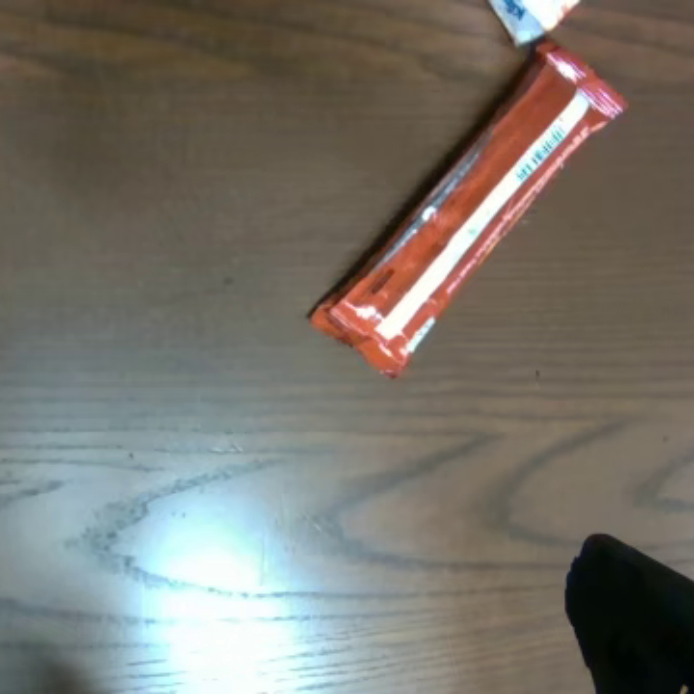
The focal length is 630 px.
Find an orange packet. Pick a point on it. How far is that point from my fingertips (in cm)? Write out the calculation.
Where the fingertips would meet: at (259, 570), depth ≈ 9.5 cm
Orange packet: at (380, 315), depth ≈ 29.6 cm
Ahead = object depth - fingertip depth = 29.6 - 9.5 = 20.1 cm
Right of the fingertips ≈ 5.5 cm
Down from the fingertips ≈ -5.0 cm
Straight-line distance = sqrt(ahead^2 + right^2 + down^2) = sqrt(20.1^2 + 5.5^2 + (-5.0)^2) = 21.4 cm
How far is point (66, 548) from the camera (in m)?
0.293
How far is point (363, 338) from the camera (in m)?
0.298
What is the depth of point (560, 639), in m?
0.358
